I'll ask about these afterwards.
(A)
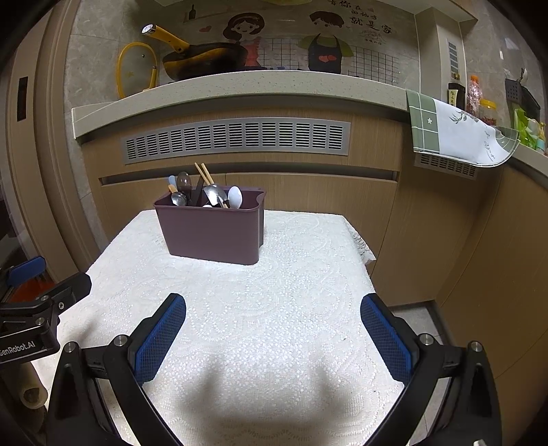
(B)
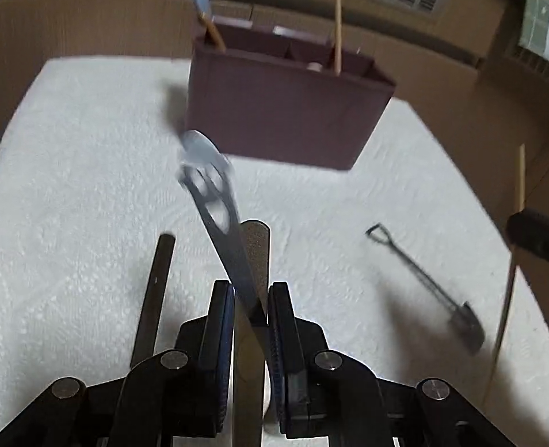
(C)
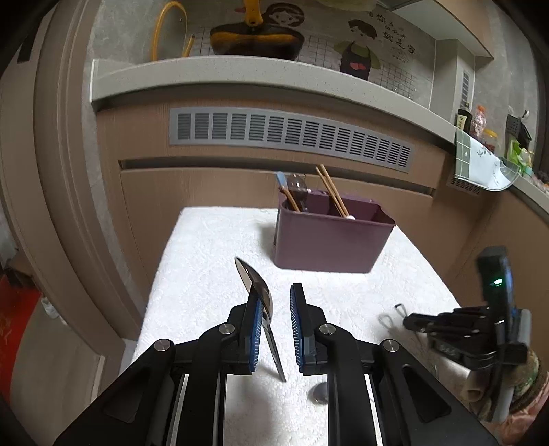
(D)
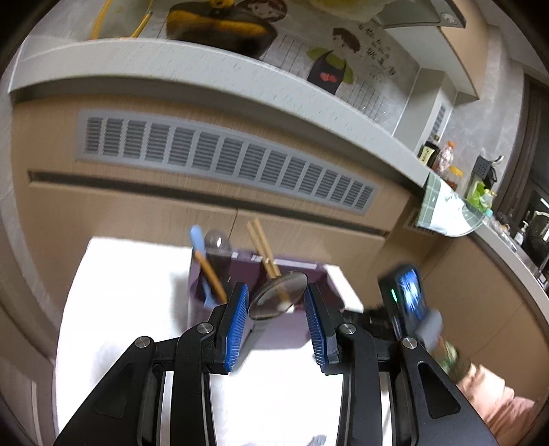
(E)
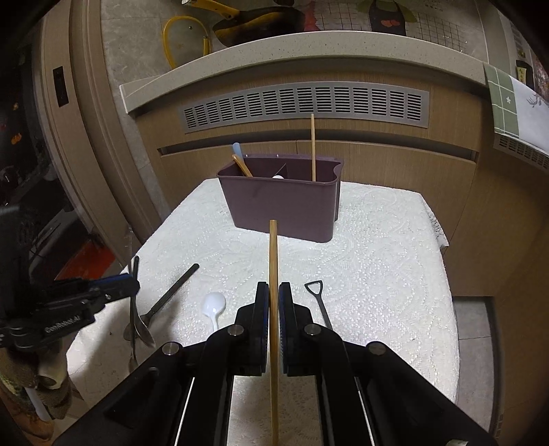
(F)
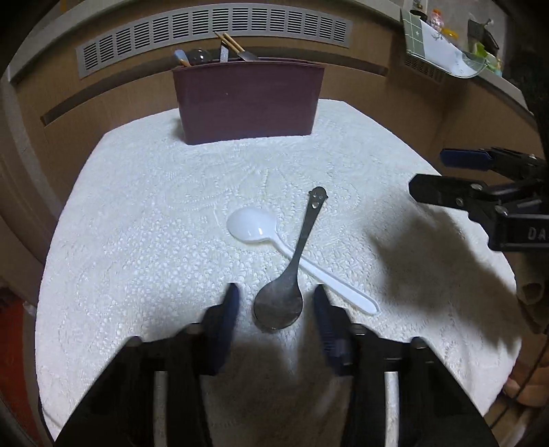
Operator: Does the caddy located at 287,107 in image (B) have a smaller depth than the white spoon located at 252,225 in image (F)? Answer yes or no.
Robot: no
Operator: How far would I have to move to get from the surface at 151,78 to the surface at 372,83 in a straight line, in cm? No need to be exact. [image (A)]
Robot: about 77cm
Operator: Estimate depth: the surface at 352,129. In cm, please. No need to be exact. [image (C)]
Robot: about 40cm
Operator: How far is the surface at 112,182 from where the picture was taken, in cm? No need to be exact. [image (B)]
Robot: about 27cm
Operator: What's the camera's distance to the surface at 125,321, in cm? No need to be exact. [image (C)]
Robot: about 51cm
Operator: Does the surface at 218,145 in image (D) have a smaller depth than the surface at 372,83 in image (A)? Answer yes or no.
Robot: yes
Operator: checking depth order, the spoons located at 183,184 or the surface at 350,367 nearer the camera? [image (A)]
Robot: the surface at 350,367
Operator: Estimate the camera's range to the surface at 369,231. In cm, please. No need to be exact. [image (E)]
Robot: about 32cm
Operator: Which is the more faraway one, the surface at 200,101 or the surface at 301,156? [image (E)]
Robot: the surface at 200,101
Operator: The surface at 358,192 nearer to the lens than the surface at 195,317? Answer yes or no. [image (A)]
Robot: no
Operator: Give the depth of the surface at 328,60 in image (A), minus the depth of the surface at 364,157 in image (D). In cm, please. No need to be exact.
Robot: 34cm
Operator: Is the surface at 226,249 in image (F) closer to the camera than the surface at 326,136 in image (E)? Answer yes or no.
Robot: yes
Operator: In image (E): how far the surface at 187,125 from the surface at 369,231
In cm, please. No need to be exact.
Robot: about 51cm
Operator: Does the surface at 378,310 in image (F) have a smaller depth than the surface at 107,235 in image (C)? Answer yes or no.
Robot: yes
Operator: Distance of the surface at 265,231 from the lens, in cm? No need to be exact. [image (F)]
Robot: about 16cm
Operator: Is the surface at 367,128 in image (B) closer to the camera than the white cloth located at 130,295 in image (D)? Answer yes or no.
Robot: no
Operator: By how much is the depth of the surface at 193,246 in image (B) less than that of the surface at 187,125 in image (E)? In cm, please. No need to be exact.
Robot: 23cm
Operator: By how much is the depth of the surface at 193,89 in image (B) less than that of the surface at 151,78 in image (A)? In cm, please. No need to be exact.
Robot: 27cm
